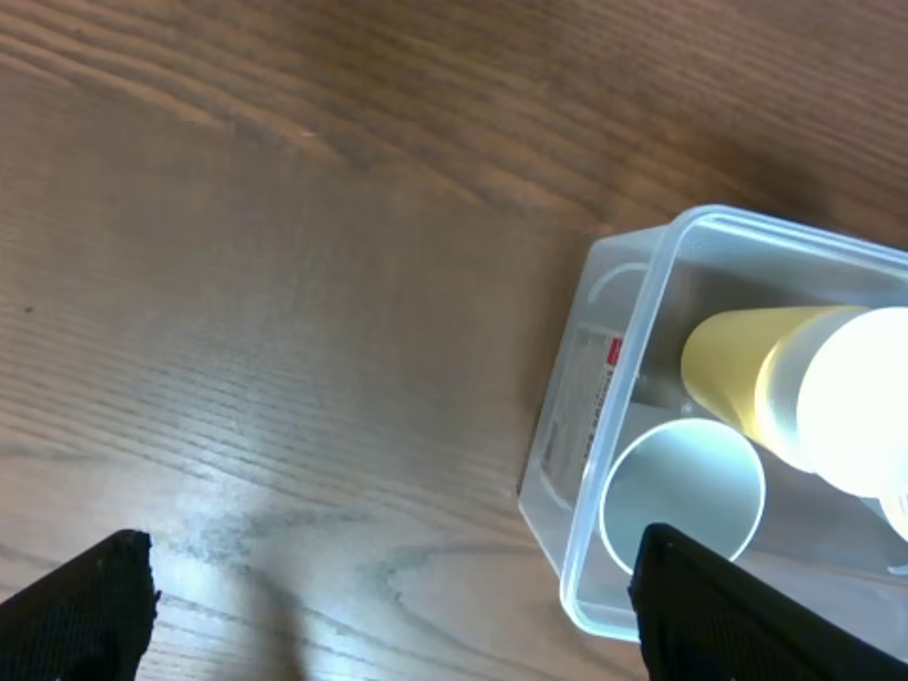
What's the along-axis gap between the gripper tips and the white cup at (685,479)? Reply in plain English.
16.7 centimeters.
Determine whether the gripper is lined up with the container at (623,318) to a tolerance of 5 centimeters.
no
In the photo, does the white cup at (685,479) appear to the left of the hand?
no
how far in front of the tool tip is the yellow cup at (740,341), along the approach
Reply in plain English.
The yellow cup at (740,341) is 19.3 centimeters ahead.
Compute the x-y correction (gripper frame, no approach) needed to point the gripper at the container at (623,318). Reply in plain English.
You'd move 10.6 centimeters right and 3.6 centimeters down.
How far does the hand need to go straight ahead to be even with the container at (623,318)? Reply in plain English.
It's 17.3 centimeters.
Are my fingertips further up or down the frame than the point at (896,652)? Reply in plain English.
The fingertips are further up in the frame.
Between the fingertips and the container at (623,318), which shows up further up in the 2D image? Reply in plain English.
The container at (623,318) is further up in the 2D image.
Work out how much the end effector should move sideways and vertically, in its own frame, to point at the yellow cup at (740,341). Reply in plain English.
Move 17.3 centimeters right and 5.7 centimeters down.
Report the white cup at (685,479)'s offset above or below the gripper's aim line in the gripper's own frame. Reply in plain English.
Shift 11.9 centimeters down.
